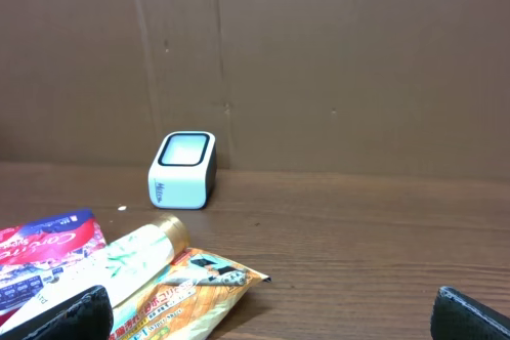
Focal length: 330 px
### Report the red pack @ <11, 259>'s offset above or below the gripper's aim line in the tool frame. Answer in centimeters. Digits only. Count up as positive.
-12.7

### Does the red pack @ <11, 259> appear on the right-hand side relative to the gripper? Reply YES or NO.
NO

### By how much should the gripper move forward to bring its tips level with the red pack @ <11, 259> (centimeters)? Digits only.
18.3

